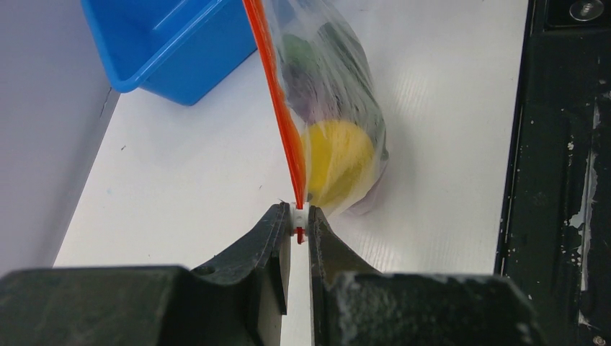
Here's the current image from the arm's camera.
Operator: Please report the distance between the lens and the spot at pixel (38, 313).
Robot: ~31 mm
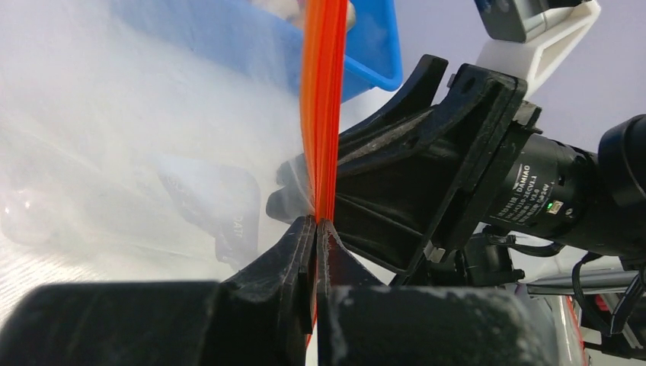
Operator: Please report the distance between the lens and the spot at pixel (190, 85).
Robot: ~409 mm
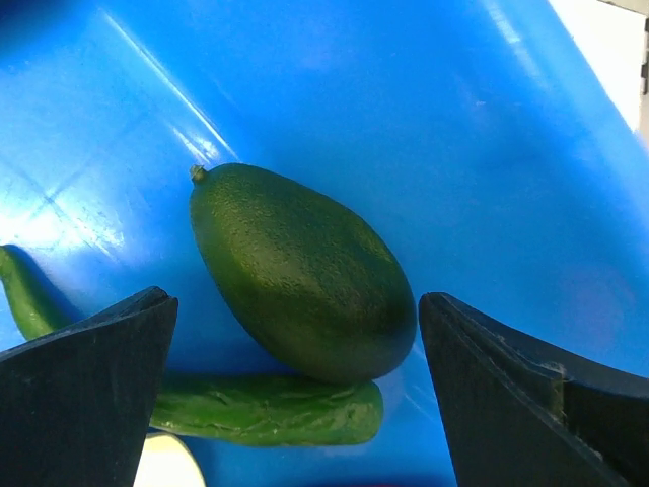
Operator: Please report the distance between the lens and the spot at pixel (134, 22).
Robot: ~158 mm
